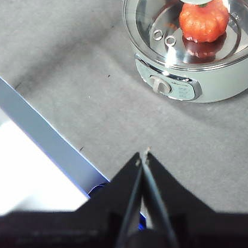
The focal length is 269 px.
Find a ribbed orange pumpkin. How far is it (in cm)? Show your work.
Position in the image: (204, 19)
Edges: (179, 26), (229, 17)
Size in pixels = sqrt((229 - 179)^2 + (26 - 17)^2) = 51 px
Physical size ≈ 8.2 cm
Depth = focal length * physical size / size in pixels = 269 * 8.2 / 51 = 43.3 cm
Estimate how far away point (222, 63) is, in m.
0.367
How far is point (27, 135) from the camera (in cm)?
54.3
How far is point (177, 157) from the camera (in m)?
0.467
